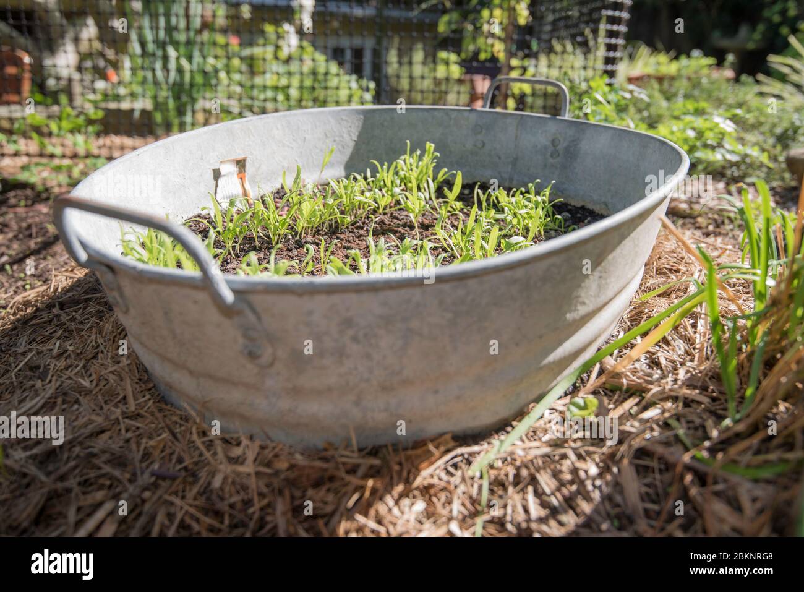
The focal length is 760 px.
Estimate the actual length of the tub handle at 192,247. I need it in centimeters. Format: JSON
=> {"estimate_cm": 23.6}
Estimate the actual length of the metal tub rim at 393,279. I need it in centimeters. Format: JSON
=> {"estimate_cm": 54.4}
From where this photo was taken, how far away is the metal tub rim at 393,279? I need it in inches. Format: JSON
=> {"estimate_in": 26.5}
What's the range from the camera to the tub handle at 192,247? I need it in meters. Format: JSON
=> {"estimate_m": 0.662}
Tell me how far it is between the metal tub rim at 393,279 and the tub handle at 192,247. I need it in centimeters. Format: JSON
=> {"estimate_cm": 17.8}
